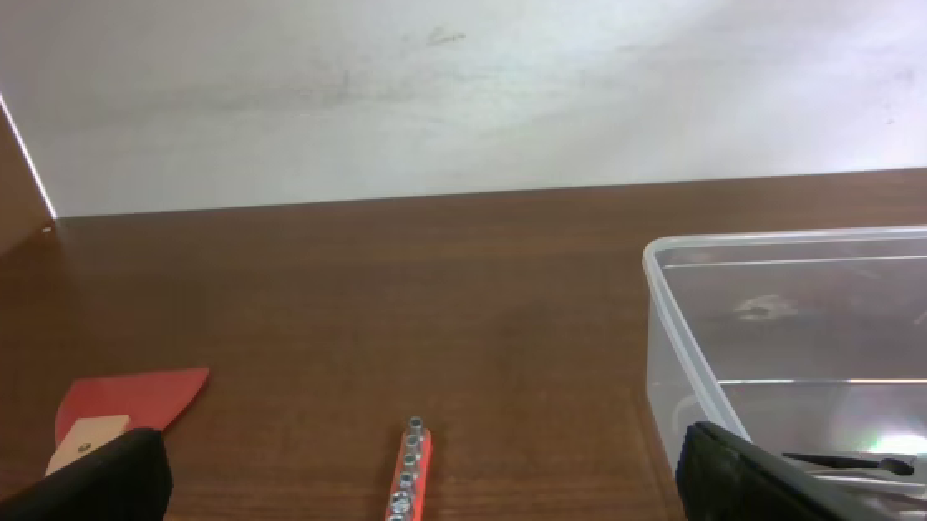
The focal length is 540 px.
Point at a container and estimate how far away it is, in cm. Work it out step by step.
Position in the image: (803, 329)
Opposite edges: (798, 233), (808, 452)
Apparent size = √((808 − 798)² + (452 − 233)²) = 219 px
Real size ≈ 11.7 cm
Depth = focal length × real size ÷ apparent size = 540 × 11.7 ÷ 219 = 28.8 cm
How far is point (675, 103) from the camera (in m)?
0.569
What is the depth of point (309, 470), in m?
0.303
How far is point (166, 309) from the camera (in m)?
0.470
